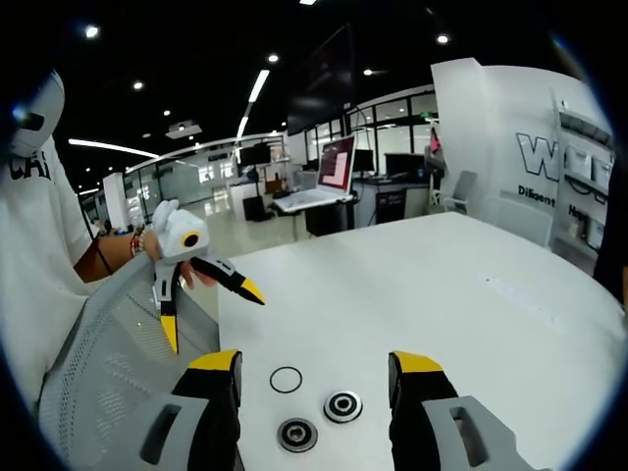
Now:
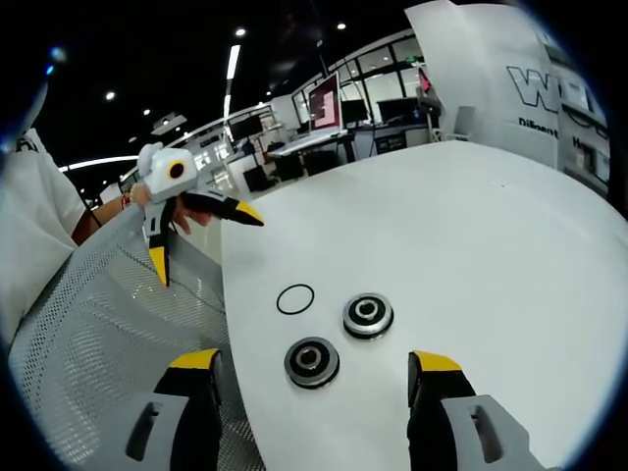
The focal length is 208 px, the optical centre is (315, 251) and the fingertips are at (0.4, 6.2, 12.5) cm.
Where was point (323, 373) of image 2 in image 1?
[305, 444]
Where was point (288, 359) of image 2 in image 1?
[280, 431]
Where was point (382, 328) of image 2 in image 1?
[352, 417]
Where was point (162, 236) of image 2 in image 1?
[172, 301]
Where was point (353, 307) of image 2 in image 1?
[333, 400]
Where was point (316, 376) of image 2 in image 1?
[300, 446]
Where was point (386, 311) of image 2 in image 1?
[357, 406]
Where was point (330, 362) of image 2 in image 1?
[311, 438]
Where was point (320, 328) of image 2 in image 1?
[305, 409]
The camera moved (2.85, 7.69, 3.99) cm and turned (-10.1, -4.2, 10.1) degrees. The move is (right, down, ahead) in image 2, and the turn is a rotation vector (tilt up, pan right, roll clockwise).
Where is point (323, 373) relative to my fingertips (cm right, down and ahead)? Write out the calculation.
Same point in image 1: (305, 444)
Lens distortion: too large to triangulate
Depth by eye ≈ 13.2 cm
Right of the camera ≈ 0.5 cm
Down from the camera ≈ 8.8 cm
Offset = (right, down, depth) − fingertips = (0.5, 8.8, 13.2) − (0.4, 6.2, 12.5) = (0.1, 2.6, 0.7) cm
Would the fingertips close on that exact spot? no
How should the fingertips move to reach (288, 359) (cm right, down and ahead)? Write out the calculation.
Same point in image 1: (280, 431)
Lens distortion: large, but it has little effect on this depth
Without the rotation = (280, 431) rotated by (10.1, 4.2, -10.1) degrees = (324, 376)
Shift in x = 324 − 288 = 36 px
Pixels from centre = 324 − 315 = 9 px
Depth = (focal length × move right − pixels from centre × move ahead) / shift = (208 × 2.85 − 9 × 3.99) / 36 = (592.8 − 35.91) / 36 = 556.89 / 36 = 15.5 cm
Right of the camera ≈ -2.2 cm
Down from the camera ≈ 8.9 cm
Offset = (right, down, depth) − fingertips = (-2.2, 8.9, 15.5) − (0.4, 6.2, 12.5) = (-2.6, 2.7, 3.0) cm
Would the fingertips close on that exact spot? no
